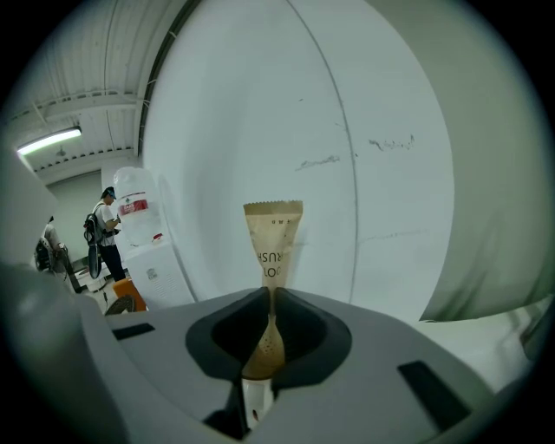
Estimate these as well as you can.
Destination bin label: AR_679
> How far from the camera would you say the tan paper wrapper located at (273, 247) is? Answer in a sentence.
The estimated depth of the tan paper wrapper located at (273, 247) from the camera is 4.2 in.
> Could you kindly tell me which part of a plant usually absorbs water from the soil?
The roots usually absorb water from the soil.
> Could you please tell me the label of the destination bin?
The destination bin is labelled AR_679.
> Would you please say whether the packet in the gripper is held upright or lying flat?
The packet is being held upright.
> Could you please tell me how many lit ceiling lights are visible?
One light
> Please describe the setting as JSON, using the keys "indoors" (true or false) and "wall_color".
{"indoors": true, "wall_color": "white"}
